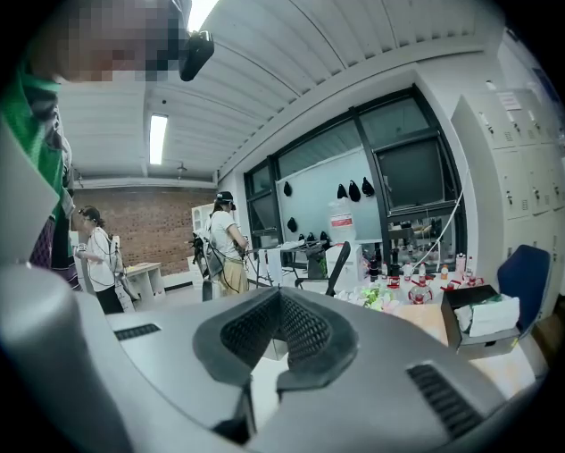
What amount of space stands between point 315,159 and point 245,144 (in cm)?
148.4

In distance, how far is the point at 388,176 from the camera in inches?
53.69

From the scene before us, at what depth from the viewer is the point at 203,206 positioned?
3.083 meters

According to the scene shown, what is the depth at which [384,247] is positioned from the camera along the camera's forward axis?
1.367 meters

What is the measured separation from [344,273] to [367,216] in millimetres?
838

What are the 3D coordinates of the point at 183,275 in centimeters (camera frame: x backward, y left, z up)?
(-285.1, 248.8, -125.2)

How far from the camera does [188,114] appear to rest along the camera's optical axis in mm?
1398

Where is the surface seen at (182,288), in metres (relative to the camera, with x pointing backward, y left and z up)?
(-2.683, 2.422, -1.514)

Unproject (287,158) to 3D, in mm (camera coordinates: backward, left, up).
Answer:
(-2435, -105, 1312)

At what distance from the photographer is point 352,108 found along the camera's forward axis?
4.529 feet

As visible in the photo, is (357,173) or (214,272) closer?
(214,272)

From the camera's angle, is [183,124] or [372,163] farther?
[183,124]

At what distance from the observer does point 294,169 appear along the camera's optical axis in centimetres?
236.8

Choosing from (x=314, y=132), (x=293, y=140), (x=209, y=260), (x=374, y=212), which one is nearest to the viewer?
(x=209, y=260)

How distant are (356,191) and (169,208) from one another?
4.086 metres

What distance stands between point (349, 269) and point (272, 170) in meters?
2.237

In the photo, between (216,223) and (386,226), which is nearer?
(216,223)

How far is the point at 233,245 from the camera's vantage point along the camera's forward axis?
46.53 inches

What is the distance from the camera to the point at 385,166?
135.1cm

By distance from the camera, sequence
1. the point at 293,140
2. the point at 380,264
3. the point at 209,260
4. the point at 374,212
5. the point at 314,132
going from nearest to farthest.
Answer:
the point at 209,260 → the point at 380,264 → the point at 374,212 → the point at 314,132 → the point at 293,140

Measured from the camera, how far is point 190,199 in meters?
3.253

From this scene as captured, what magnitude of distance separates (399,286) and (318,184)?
1.680 metres

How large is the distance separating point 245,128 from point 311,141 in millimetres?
1184
